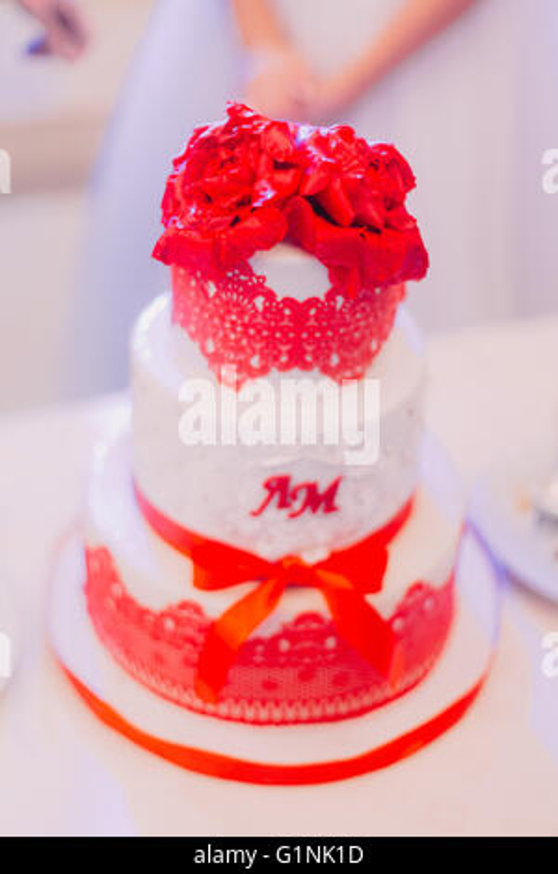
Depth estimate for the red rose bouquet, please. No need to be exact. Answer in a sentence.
Relative to the camera, the red rose bouquet sits at a depth of 1.01 m.
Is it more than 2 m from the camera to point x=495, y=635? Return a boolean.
False
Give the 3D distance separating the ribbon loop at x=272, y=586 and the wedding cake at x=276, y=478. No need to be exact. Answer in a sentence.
From the ribbon loop at x=272, y=586 to the wedding cake at x=276, y=478 it is 0.08 m.
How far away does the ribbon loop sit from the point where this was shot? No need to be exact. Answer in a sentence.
In camera coordinates, the ribbon loop has a depth of 1.10 m.
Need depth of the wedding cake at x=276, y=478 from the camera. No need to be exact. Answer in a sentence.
The distance from the camera to the wedding cake at x=276, y=478 comes out to 1.07 m.
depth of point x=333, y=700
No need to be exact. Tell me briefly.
Measured from the camera, point x=333, y=700 is 1.15 m away.
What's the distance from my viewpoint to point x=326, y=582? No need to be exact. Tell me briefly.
Point x=326, y=582 has a depth from the camera of 1.09 m.
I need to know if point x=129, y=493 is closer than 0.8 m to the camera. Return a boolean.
False
